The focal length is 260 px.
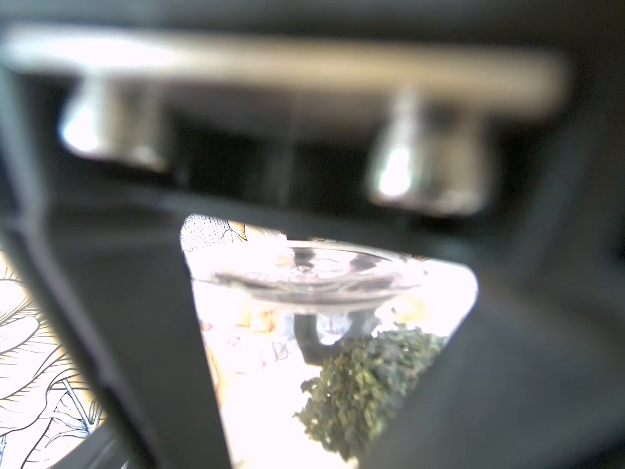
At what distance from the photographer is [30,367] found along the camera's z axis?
28.1 centimetres

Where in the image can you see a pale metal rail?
(280,57)

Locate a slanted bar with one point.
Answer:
[57, 284]

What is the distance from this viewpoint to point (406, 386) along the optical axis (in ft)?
0.99

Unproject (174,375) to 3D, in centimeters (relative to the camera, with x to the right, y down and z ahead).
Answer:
(-3.2, 3.0, 6.0)

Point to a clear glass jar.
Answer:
(280, 345)

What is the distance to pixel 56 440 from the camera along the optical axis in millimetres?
277

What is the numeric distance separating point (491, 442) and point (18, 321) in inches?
17.29

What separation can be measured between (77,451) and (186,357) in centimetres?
5.7

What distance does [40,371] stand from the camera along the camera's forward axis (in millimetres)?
286

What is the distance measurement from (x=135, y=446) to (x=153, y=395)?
1.1 centimetres

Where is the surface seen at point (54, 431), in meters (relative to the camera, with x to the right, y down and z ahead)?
(-0.279, 0.200, 0.279)

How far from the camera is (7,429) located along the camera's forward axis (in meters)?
0.25

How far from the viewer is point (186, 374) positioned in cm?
6.4

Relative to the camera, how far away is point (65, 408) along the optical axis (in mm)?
291

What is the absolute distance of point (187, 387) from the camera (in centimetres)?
6.4

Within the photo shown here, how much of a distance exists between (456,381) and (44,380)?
1.391ft
